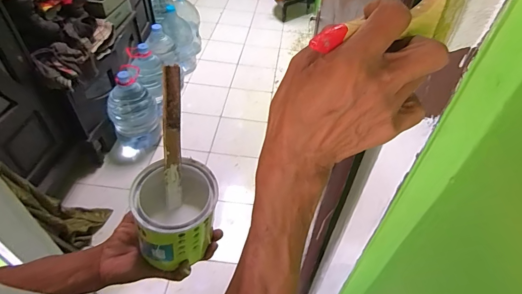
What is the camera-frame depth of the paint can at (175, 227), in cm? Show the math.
Edge pixels: (163, 160), (163, 271)
Physical size parallel to the image plane: about 14.9 cm
Size in pixels = 271 - 160 = 111 px
Focal length: about 320 px
Distance from the camera = focal length * physical size / size in pixels = 320 * 14.9 / 111 = 43.0 cm
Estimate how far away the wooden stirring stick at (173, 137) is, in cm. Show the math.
Edge pixels: (171, 65), (173, 210)
Physical size parallel to the image plane: about 18.9 cm
Size in pixels = sqrt((173 - 171)^2 + (210 - 65)^2) = 145 px
Distance from the camera = focal length * physical size / size in pixels = 320 * 18.9 / 145 = 41.7 cm
